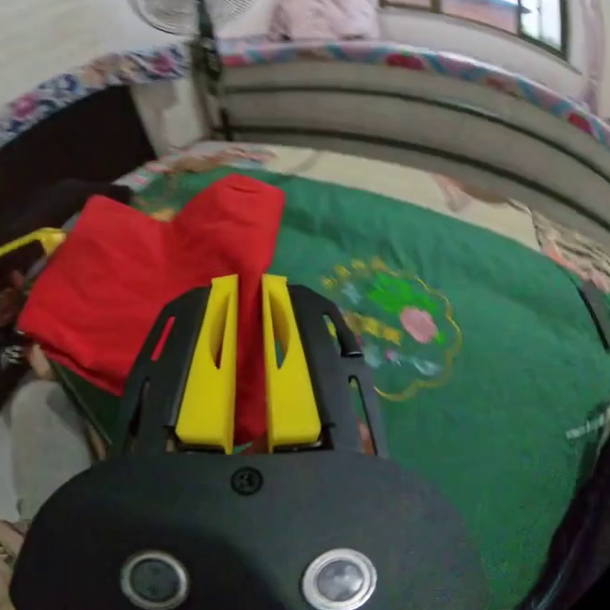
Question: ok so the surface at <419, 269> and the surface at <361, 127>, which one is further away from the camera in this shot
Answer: The surface at <361, 127>

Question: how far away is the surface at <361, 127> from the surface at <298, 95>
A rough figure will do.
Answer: Approximately 374 mm

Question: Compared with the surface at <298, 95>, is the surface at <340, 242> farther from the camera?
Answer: No

